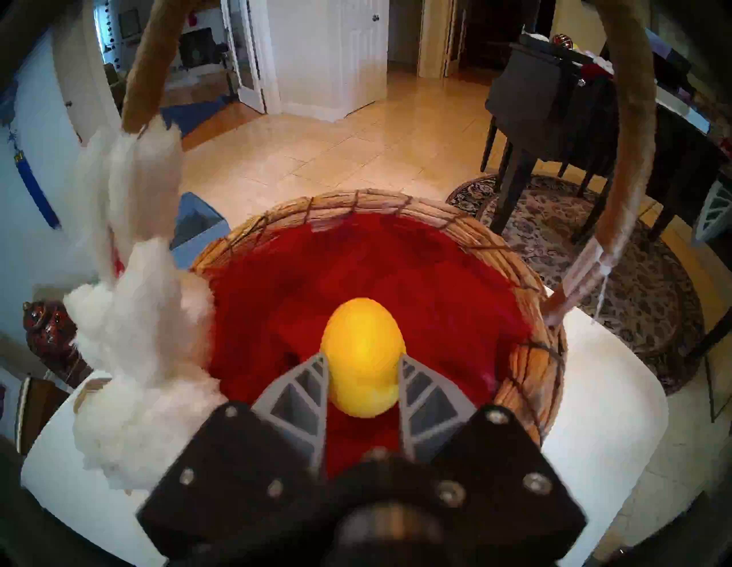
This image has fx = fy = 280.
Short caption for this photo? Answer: Gripper holding a yellow egg over a basket
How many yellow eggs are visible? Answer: One
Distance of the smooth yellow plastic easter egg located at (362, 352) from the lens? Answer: Somewhere near 11.8 cm.
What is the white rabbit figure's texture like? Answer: It looks fluffy and furry.
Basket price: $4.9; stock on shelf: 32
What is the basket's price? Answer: $4.9
